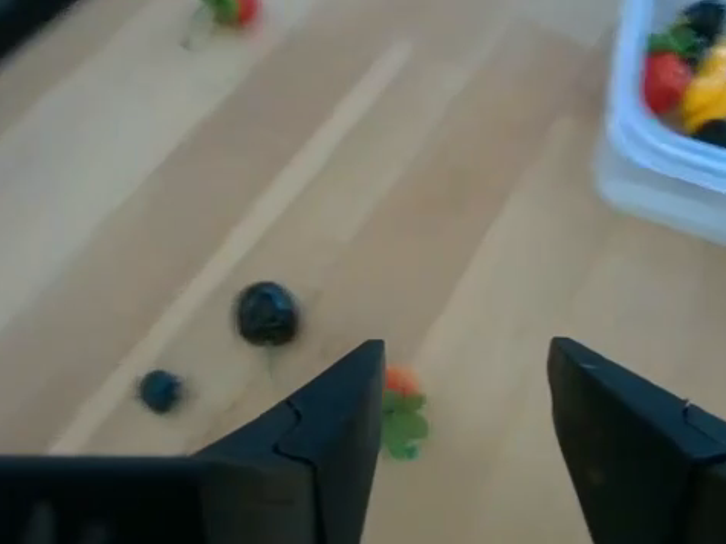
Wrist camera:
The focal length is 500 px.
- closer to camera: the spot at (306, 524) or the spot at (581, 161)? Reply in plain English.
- The spot at (306, 524).
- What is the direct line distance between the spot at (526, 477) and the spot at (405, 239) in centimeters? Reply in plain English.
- They're about 10.4cm apart.
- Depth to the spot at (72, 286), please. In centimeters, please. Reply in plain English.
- The depth is 20.0cm.
